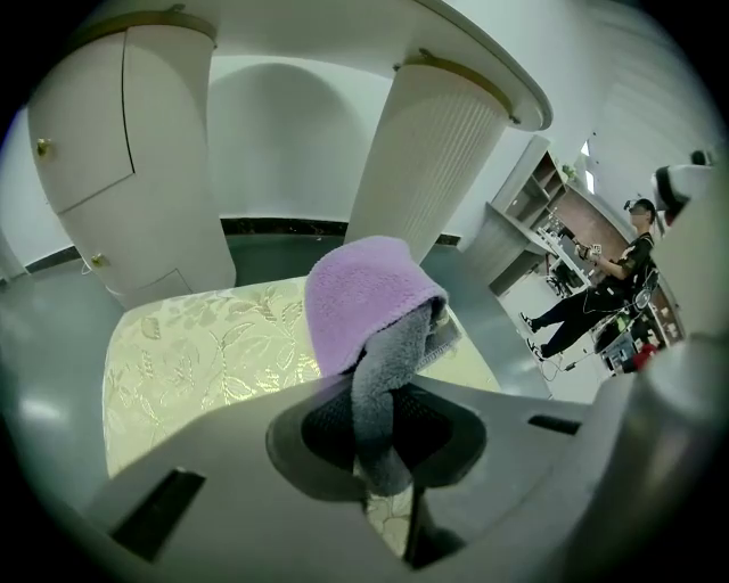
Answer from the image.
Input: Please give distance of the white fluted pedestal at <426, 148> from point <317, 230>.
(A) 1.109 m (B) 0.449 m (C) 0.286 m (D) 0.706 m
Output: D
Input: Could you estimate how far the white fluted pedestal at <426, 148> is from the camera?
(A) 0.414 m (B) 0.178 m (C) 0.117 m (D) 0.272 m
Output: D
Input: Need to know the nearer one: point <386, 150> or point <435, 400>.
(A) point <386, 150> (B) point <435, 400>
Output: B
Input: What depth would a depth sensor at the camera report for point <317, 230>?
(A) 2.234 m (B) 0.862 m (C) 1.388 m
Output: B
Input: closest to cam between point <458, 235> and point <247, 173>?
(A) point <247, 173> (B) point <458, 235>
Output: A
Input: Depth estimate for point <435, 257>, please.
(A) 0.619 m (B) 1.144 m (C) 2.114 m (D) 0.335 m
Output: B
